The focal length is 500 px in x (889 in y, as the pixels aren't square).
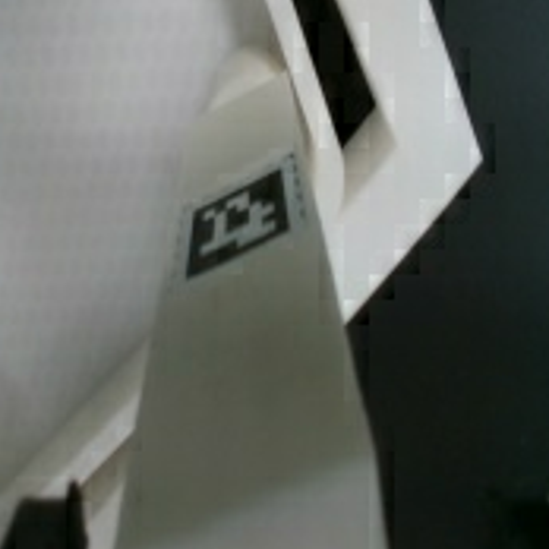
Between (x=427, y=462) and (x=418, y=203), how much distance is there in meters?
0.09

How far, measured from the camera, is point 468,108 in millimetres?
194

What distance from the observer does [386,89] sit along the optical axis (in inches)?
6.29

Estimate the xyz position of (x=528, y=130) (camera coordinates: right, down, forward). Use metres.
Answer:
(0.098, -0.031, 0.198)

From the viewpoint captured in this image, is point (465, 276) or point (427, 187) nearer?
point (427, 187)

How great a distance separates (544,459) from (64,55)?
0.23 metres

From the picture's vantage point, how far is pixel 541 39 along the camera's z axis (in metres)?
0.19

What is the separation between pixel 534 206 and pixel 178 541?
18.6cm

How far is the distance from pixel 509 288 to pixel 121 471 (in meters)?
0.16

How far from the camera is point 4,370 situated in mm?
202

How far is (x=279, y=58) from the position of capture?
0.18 m

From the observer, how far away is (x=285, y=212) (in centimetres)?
10.2

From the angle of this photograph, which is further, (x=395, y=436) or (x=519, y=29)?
(x=395, y=436)

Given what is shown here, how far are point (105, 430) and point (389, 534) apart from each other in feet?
0.44

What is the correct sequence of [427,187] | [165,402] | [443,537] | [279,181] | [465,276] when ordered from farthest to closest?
[443,537] > [465,276] > [427,187] > [279,181] > [165,402]

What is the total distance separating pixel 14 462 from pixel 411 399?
17.4 centimetres

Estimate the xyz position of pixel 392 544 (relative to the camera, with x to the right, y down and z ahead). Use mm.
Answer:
(56, 72, 241)

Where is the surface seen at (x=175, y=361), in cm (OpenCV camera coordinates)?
(-1.7, 0.9, 8.7)

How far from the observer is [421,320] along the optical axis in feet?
0.70

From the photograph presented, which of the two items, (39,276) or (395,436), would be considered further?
(395,436)

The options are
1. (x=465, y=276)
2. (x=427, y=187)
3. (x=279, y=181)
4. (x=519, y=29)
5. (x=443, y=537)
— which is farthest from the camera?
(x=443, y=537)

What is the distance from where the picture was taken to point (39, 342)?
200 mm

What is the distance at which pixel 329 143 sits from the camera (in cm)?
16.7
